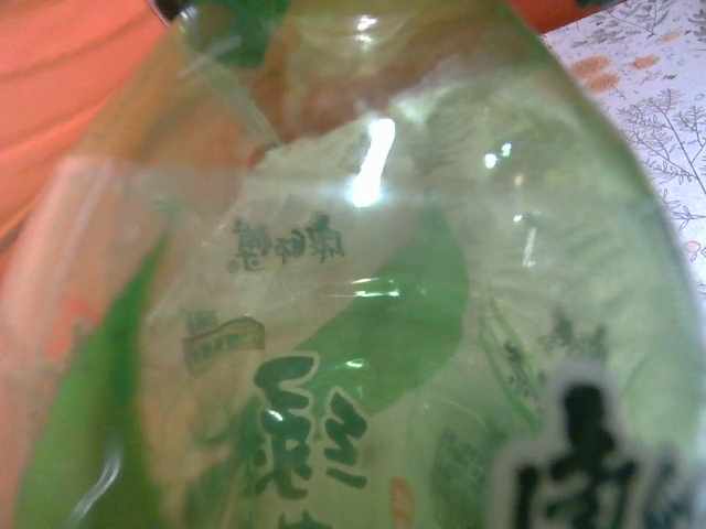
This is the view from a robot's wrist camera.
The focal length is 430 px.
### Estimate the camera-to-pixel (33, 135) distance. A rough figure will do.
Maybe 0.56 meters.

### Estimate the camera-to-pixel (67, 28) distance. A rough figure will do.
Maybe 0.61 meters.

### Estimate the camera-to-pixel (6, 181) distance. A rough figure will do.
Maybe 0.53 meters.

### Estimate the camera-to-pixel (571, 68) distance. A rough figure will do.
Maybe 0.45 meters.

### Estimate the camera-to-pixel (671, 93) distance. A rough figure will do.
Maybe 0.35 meters.

